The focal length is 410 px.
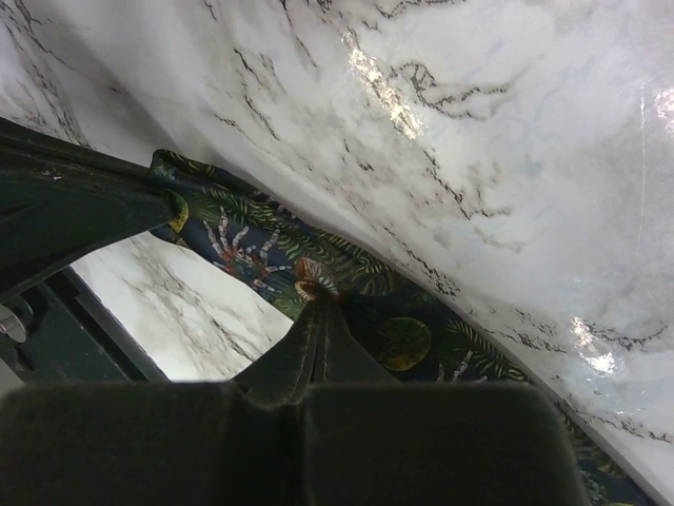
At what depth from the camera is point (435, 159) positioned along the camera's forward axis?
0.116 meters

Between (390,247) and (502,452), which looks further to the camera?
(390,247)

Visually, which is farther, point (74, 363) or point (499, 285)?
point (74, 363)

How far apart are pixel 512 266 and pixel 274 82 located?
0.090 metres

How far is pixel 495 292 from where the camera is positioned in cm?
12.6

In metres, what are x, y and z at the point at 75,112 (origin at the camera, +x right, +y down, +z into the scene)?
(-0.109, -0.059, 0.169)

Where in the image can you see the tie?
(411, 337)

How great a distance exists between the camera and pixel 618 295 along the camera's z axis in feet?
0.364

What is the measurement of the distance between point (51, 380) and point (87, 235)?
0.233 meters

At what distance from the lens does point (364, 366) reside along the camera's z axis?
0.088 m

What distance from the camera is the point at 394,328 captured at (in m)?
0.138

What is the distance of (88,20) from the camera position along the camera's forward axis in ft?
0.479

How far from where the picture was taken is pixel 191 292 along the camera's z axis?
18.8 centimetres

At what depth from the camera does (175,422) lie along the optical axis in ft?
0.105

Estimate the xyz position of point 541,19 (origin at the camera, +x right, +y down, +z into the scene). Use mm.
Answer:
(46, -53, 92)

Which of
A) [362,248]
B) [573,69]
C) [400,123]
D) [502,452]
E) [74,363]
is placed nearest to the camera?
[502,452]

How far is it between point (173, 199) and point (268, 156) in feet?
0.116

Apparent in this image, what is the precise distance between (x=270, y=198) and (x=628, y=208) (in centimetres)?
10.5
